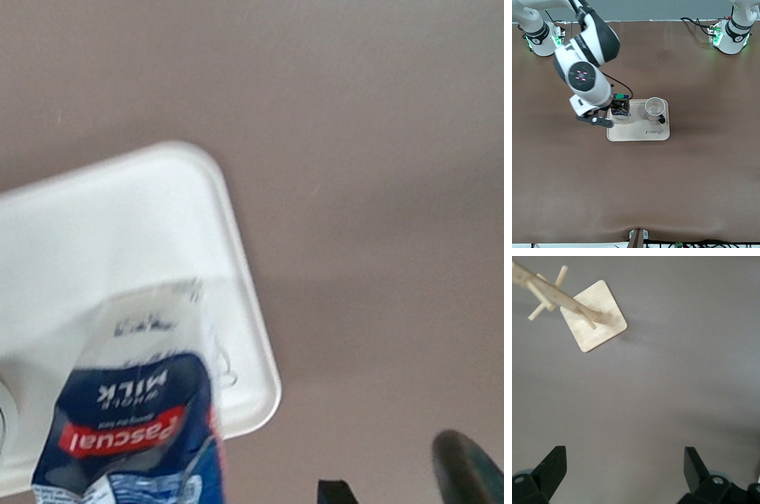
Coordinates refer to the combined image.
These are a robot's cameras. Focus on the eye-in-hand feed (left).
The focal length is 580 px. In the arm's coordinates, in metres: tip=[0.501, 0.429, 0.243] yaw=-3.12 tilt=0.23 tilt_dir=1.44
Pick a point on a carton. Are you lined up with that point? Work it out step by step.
Carton: at (136, 456)
Going straight down, the gripper lands at: (177, 249)
Gap right in the picture ≈ -0.009 m
Gap up in the picture ≈ -0.024 m
Picture right, in the arm's axes = (cos(yaw), sin(yaw)) = (cos(-3.12), sin(-3.12)) = (-1.000, -0.022)
Picture up, in the arm's axes = (-sin(yaw), cos(yaw)) = (0.022, -1.000)
Move = gap right × picture right + gap up × picture up = -0.009 × (-1.000, -0.022) + (-0.024) × (0.022, -1.000) = (0.008, 0.024) m
Goal = tip + move = (0.501, 0.429) + (0.008, 0.024) = (0.509, 0.453) m
Length of the move = √(0.008² + 0.024²) = 0.025 m
Lined up (within 0.02 m)? 0.025 ≥ 0.02, so no
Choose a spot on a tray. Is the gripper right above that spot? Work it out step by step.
Tray: at (30, 265)
Going straight down, the gripper lands at: (177, 249)
Gap right in the picture ≈ -0.101 m
Gap up in the picture ≈ -0.011 m
Picture right, in the arm's axes = (cos(yaw), sin(yaw)) = (cos(-3.12), sin(-3.12)) = (-1.000, -0.022)
Picture up, in the arm's axes = (-sin(yaw), cos(yaw)) = (0.022, -1.000)
Move = gap right × picture right + gap up × picture up = -0.101 × (-1.000, -0.022) + (-0.011) × (0.022, -1.000) = (0.101, 0.013) m
Goal = tip + move = (0.501, 0.429) + (0.101, 0.013) = (0.602, 0.442) m
Length of the move = √(0.101² + 0.013²) = 0.102 m
Lined up (within 0.02 m)? 0.102 ≥ 0.02, so no
